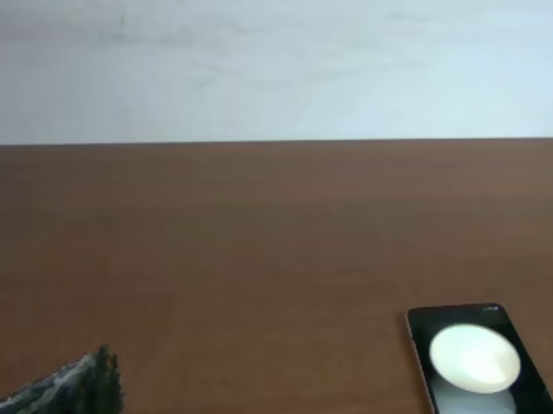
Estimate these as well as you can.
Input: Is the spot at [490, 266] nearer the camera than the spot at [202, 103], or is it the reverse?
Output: The spot at [490, 266]
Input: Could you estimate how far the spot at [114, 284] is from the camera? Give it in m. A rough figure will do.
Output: 0.40 m
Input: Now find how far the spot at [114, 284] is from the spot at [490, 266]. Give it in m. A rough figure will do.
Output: 0.29 m
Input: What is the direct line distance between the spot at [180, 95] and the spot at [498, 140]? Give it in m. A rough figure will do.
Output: 0.38 m
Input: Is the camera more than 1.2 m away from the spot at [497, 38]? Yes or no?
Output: No
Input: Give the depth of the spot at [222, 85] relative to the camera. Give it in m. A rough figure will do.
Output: 0.59 m
